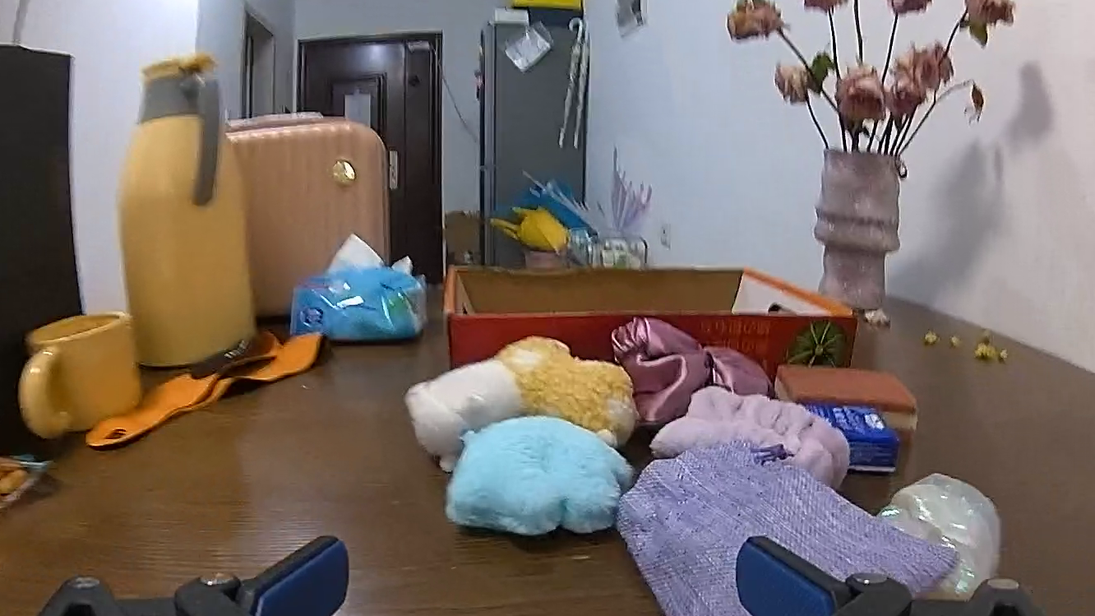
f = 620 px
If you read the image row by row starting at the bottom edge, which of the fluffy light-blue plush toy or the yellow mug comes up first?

the fluffy light-blue plush toy

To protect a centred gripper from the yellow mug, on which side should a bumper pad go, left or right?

left

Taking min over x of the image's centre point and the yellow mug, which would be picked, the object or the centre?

the object

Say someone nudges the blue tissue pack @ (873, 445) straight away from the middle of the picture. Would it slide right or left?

right

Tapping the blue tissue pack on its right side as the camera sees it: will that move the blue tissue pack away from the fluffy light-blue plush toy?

no

